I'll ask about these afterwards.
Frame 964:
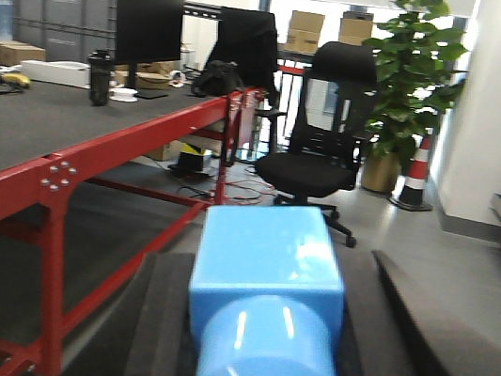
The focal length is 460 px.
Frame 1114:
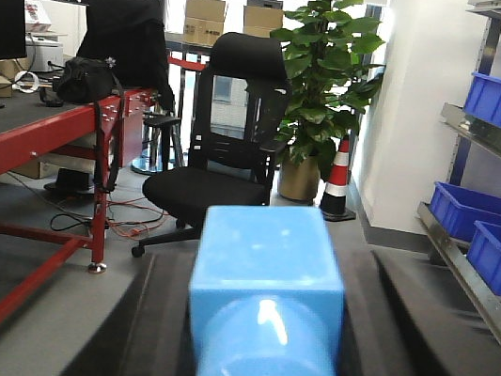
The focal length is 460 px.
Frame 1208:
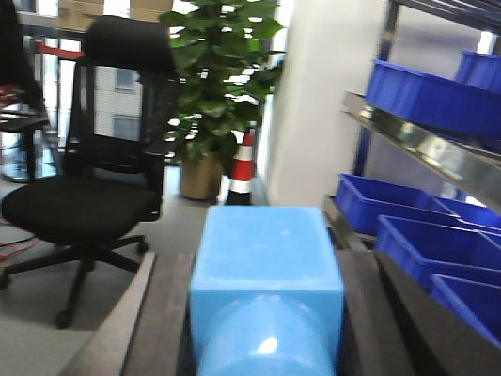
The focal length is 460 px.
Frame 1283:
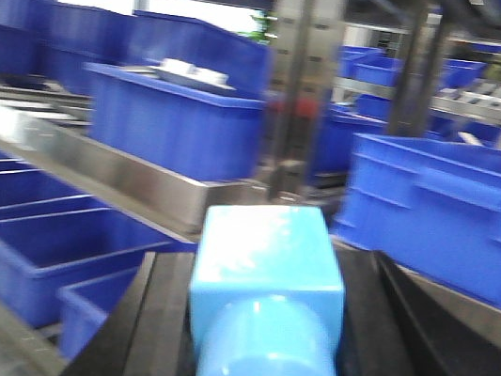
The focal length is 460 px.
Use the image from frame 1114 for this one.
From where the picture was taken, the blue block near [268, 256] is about 0.09 m away.
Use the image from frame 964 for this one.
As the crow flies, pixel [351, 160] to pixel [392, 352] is 2.54 m.
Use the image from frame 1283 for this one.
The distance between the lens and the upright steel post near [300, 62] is 0.79 m.
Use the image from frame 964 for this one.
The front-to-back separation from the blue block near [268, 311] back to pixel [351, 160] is 2.48 m.
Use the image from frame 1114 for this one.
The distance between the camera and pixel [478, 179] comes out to 2.37 m.
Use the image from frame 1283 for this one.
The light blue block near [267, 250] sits 0.11 m from the camera.
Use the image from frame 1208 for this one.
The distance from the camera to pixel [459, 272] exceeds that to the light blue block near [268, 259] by 1.38 m.
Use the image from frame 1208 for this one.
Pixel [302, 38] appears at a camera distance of 2.16 m.
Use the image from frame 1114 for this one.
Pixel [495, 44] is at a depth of 2.07 m.
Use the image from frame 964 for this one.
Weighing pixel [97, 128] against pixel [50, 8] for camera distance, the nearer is pixel [97, 128].
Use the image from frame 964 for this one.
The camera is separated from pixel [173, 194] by 2.57 m.
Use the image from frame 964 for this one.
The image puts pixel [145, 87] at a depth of 2.18 m.
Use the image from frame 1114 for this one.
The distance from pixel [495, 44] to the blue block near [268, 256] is 2.36 m.
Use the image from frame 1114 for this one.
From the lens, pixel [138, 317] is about 0.09 m away.
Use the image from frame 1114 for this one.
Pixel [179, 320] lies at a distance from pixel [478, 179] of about 2.57 m.
